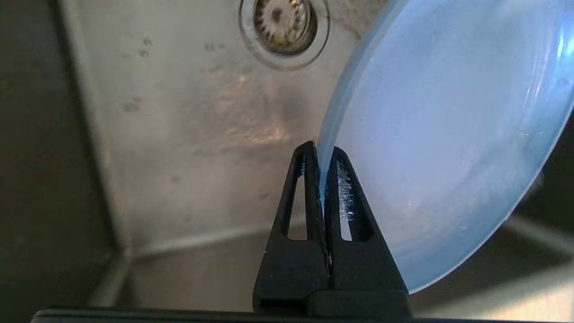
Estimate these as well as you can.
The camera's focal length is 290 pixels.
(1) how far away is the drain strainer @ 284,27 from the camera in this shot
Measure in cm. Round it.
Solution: 37 cm
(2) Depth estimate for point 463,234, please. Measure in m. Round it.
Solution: 0.21 m
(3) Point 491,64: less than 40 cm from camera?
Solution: Yep
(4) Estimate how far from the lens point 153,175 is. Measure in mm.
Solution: 352 mm
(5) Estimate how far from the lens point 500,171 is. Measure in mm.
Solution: 203 mm
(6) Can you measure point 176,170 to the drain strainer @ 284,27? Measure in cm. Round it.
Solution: 23 cm
